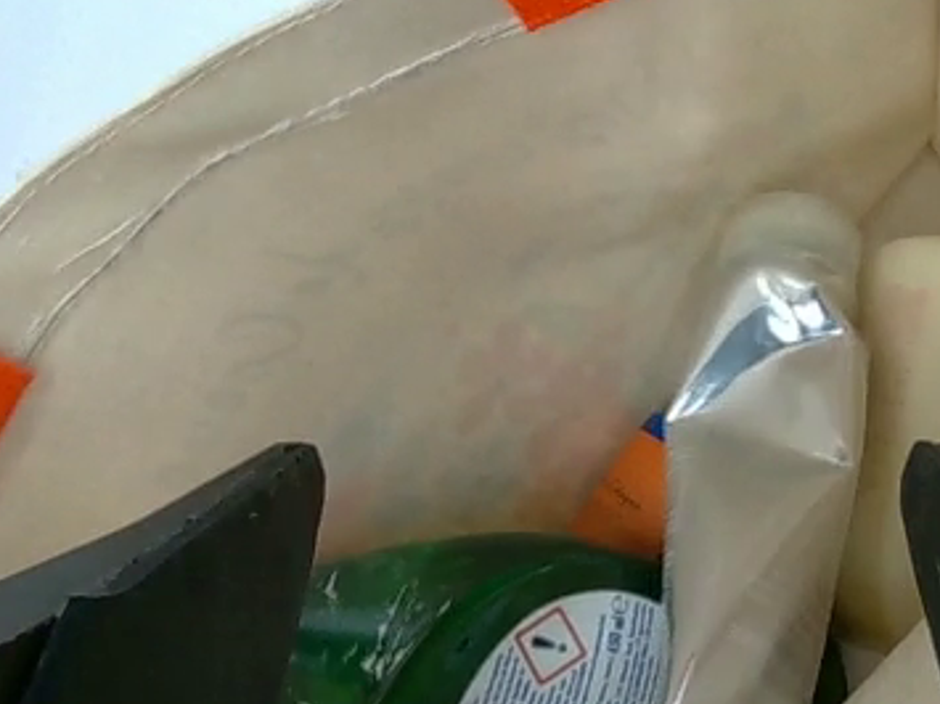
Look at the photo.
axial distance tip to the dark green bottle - 25 mm.
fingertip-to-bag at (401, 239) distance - 148 mm.
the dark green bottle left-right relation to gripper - Left.
